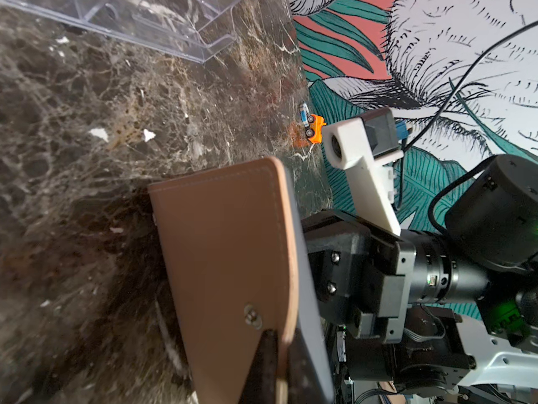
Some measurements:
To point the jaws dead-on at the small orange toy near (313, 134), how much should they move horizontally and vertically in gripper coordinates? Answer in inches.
It's 2.2 inches to the right and 2.3 inches down.

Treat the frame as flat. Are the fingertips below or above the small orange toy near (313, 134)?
In the frame, the fingertips are below the small orange toy near (313, 134).

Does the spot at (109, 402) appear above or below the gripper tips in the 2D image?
The spot at (109, 402) appears below the gripper tips in the 2D image.

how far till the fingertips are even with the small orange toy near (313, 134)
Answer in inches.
15.8 inches in the pointing direction.

